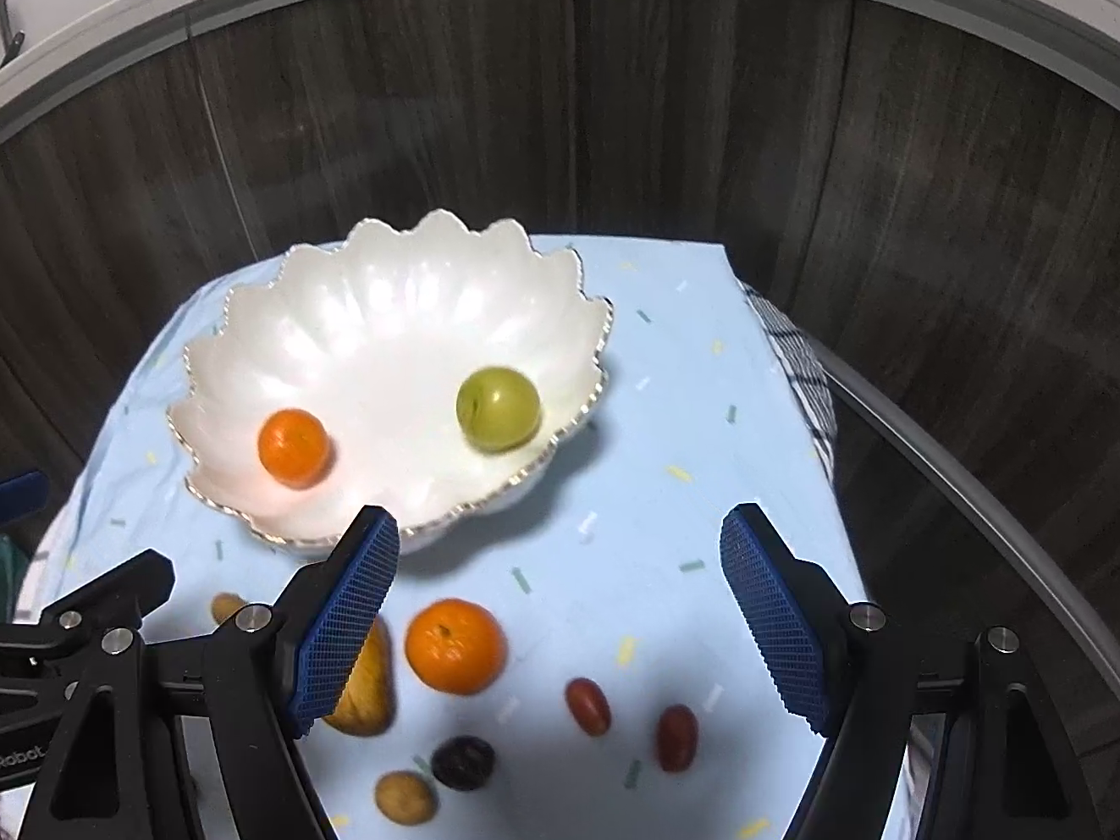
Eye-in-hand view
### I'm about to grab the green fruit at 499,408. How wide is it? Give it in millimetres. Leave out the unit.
47

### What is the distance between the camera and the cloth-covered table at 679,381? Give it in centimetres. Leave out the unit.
34.8

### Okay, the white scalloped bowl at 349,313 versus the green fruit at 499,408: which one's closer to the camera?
green fruit

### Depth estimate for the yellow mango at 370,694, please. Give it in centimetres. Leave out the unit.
19.0

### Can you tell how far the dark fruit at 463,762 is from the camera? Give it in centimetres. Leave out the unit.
16.8

